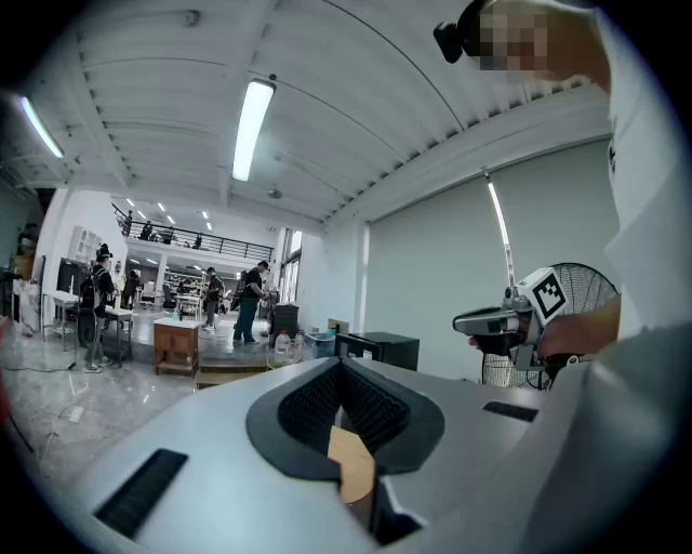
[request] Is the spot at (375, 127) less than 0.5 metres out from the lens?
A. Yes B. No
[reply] B
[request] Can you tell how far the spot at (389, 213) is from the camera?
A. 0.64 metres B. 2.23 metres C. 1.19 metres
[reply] B
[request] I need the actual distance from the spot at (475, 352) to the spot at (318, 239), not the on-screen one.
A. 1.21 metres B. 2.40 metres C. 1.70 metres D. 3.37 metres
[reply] D
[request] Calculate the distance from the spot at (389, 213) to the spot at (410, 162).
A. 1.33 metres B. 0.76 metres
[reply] B
